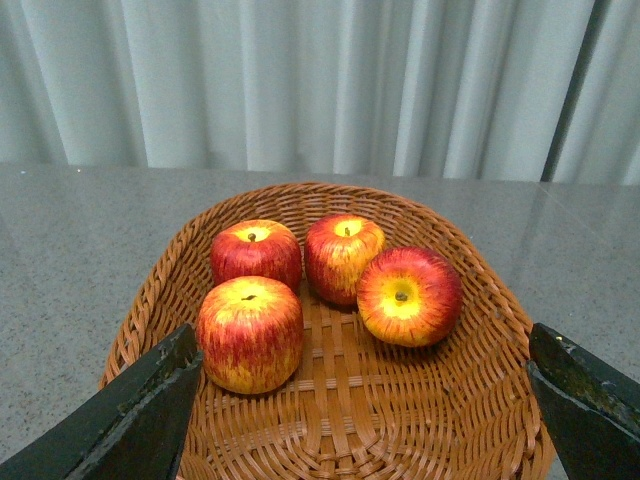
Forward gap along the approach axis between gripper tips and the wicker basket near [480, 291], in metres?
Close to 0.151 m.
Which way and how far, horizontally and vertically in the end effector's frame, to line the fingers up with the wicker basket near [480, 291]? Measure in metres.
The gripper should go 0.105 m to the right and 0.099 m down.
